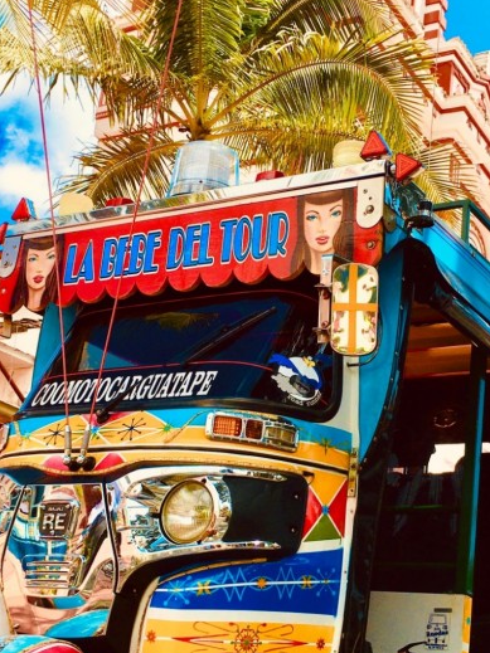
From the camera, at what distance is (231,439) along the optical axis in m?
4.68

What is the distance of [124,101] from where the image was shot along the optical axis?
45.3 ft

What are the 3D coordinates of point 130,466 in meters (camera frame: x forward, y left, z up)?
(4.70, 0.49, -0.60)

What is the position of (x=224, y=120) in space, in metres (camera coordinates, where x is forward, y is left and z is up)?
(13.63, 0.24, 2.55)

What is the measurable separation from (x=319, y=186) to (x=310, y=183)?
5 centimetres

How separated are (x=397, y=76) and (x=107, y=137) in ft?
12.2

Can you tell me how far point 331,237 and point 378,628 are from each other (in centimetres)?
216

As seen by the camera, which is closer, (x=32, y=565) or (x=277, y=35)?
(x=32, y=565)

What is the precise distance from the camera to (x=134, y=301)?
574cm

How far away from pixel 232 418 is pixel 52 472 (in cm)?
85

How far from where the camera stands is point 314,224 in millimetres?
5103

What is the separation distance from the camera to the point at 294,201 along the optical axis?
17.1 feet

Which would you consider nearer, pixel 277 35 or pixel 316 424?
pixel 316 424

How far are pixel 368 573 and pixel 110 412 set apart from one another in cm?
140

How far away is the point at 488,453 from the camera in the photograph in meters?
7.69

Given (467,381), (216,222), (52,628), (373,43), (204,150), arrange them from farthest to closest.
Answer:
1. (373,43)
2. (204,150)
3. (467,381)
4. (216,222)
5. (52,628)

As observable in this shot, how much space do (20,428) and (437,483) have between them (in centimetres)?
273

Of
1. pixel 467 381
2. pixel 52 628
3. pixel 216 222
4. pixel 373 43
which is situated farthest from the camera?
pixel 373 43

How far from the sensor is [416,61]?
43.3 feet

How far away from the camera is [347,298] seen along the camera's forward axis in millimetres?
4653

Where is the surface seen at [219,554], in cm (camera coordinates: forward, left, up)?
(448, 10, -93)

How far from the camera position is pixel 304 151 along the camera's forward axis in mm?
12975
